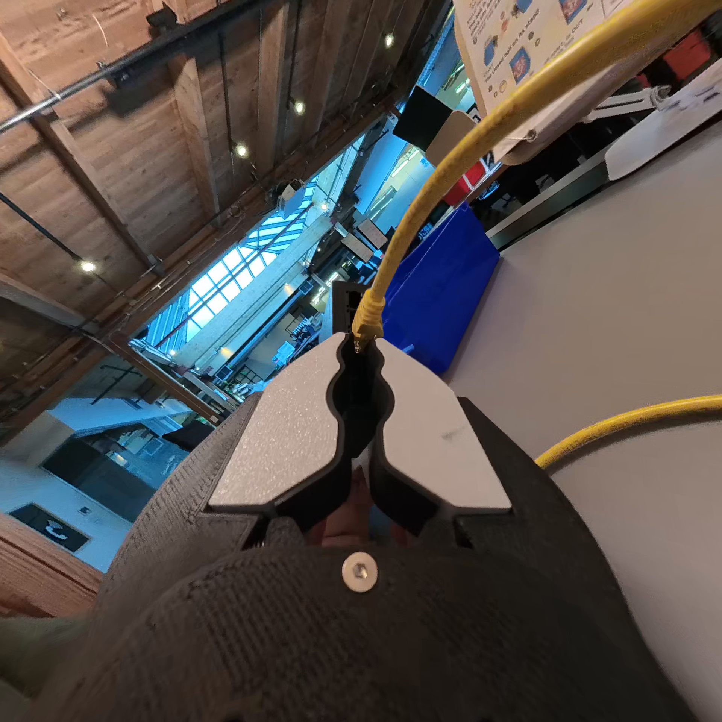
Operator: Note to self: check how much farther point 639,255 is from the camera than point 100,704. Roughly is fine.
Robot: 7 inches.
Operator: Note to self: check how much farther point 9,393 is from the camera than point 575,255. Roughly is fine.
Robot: 145 inches.
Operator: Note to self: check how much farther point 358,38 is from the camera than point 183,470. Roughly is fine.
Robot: 181 inches.
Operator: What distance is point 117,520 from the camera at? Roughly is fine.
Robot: 171 inches.
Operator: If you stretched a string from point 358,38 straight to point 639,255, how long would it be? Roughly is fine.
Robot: 260 inches.
